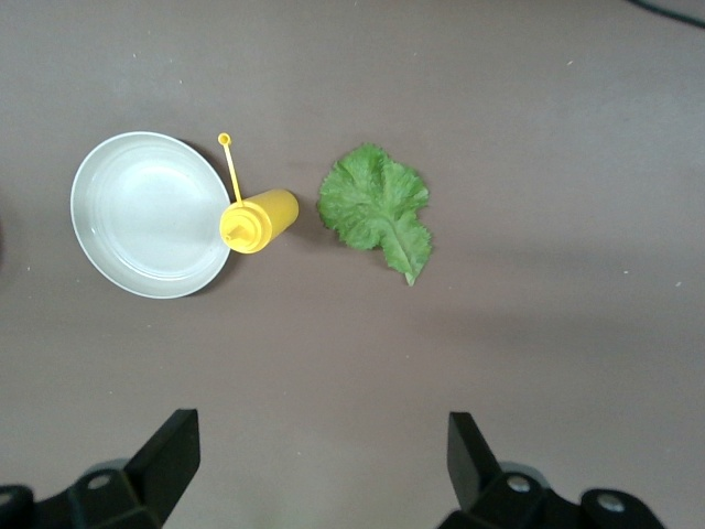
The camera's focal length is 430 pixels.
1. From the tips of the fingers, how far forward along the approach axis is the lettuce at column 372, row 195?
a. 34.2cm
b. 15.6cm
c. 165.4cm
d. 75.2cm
a.
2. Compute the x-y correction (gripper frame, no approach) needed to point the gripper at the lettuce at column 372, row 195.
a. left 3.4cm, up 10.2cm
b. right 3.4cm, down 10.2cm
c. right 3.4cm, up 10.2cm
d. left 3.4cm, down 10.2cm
c.
